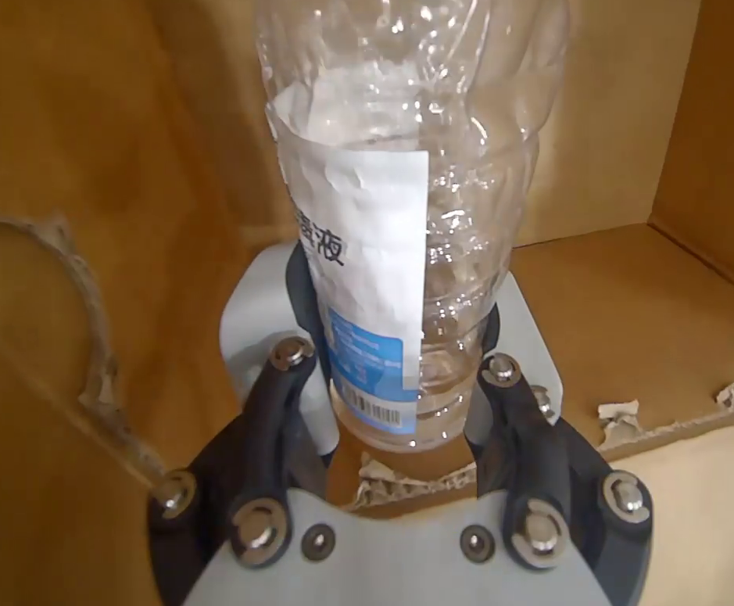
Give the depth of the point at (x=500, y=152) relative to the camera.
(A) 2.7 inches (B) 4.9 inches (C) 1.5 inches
(A)
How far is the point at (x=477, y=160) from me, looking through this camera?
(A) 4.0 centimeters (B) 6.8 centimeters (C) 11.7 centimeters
(B)
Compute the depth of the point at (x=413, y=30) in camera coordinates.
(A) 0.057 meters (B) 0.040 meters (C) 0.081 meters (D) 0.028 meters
(A)
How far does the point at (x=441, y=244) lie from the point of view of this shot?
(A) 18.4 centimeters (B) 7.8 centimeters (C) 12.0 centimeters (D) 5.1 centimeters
(B)
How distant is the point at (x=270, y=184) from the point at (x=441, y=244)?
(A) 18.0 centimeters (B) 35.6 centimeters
(A)
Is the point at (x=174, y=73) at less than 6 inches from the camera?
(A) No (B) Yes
(A)
